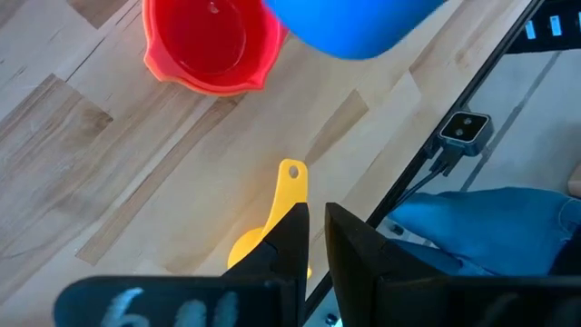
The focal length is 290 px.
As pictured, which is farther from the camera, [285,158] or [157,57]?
[285,158]

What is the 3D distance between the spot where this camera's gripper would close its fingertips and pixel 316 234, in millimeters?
225

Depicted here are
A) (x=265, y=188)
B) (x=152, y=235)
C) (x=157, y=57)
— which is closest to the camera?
(x=157, y=57)

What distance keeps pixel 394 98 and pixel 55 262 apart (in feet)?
1.140

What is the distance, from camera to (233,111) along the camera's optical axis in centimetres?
25.1

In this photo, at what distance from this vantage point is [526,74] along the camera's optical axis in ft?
6.796

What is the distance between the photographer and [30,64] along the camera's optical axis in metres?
0.182

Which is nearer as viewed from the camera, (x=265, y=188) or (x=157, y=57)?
(x=157, y=57)

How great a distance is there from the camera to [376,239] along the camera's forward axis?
0.248ft

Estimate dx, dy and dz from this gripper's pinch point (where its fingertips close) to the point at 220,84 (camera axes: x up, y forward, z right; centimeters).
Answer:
(7.3, 8.4, -5.8)

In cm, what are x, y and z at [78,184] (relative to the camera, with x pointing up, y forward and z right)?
(-1.3, 20.9, -15.4)

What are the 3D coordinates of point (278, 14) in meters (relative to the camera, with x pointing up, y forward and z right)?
(0.049, 0.096, -0.005)

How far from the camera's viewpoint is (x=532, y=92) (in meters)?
2.166

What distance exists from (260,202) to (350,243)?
0.705 feet

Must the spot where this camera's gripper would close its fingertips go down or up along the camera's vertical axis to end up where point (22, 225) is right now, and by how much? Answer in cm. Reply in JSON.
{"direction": "down", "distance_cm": 2.2}

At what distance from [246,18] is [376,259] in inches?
7.87

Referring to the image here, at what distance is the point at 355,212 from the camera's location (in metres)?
0.347

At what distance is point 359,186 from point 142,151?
22.9cm

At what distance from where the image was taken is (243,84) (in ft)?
0.630

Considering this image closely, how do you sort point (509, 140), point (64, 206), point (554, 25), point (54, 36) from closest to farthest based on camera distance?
point (54, 36) → point (64, 206) → point (554, 25) → point (509, 140)

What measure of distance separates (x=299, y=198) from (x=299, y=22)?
18.3 centimetres

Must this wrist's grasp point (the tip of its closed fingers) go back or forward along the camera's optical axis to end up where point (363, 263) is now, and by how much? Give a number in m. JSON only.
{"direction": "back", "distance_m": 0.044}

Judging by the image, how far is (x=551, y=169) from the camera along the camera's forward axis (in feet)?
8.702

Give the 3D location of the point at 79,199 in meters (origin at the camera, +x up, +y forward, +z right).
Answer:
(-0.024, 0.211, -0.154)

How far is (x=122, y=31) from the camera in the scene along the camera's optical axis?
0.200 meters

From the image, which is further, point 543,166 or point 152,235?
point 543,166
